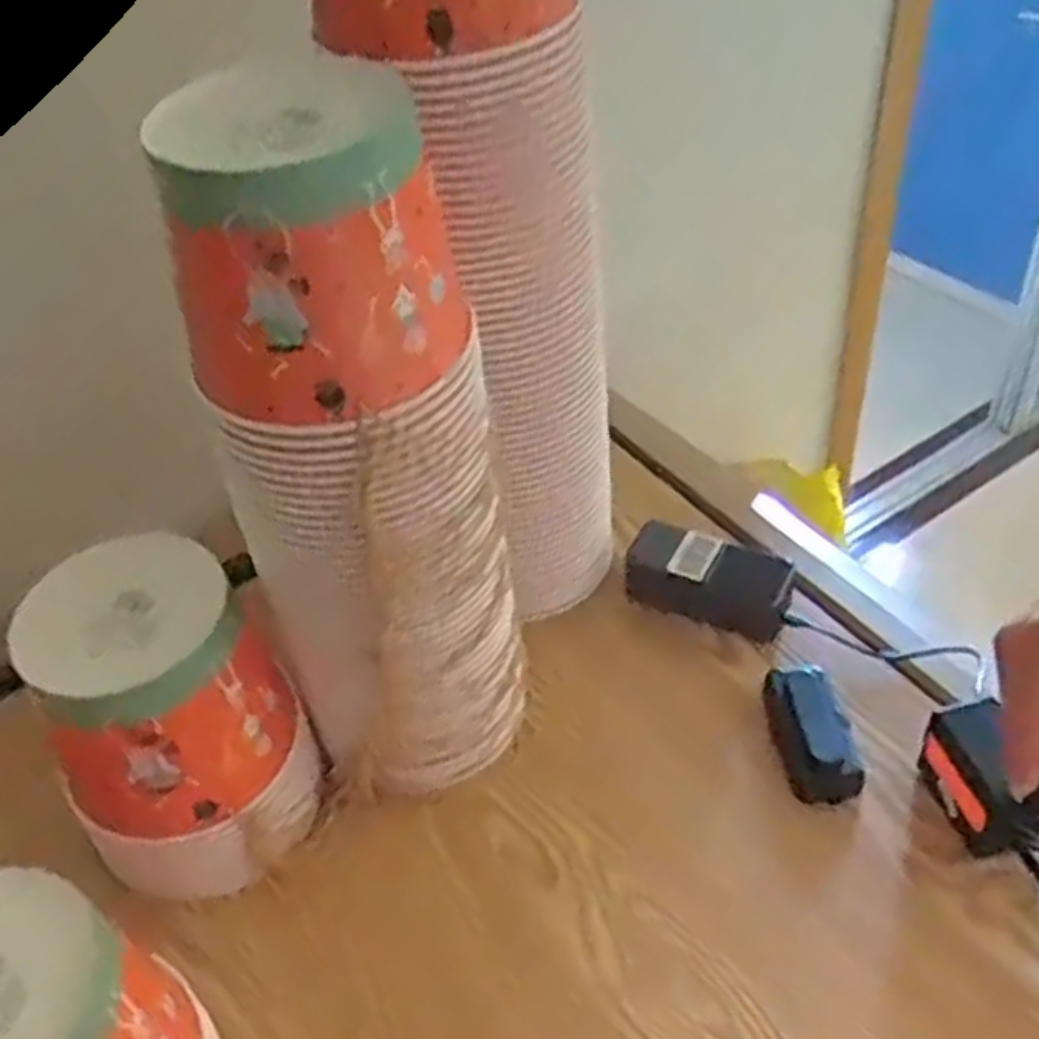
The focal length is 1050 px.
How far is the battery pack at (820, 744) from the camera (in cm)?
76.8
